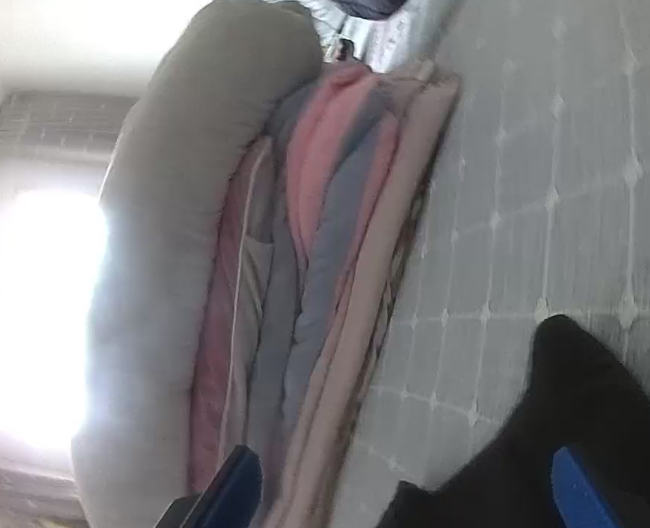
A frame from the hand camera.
Would the thick grey quilt near (183, 173) be more than 100 centimetres from the camera in this shot? If something is missing from the image, reply "None". nope
